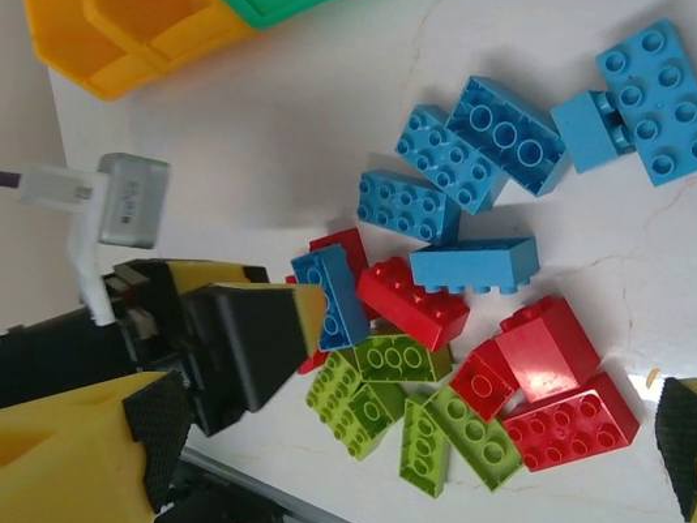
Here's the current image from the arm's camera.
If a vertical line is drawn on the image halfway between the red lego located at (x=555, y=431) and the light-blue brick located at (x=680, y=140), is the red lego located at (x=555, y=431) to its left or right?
left

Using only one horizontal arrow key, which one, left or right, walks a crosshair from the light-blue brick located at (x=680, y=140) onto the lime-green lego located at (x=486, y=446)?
left

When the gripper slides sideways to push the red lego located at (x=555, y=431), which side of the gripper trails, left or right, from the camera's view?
left

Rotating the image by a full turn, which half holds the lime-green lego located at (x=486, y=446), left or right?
right

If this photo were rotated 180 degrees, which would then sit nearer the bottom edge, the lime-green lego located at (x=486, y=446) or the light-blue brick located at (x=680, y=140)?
the light-blue brick

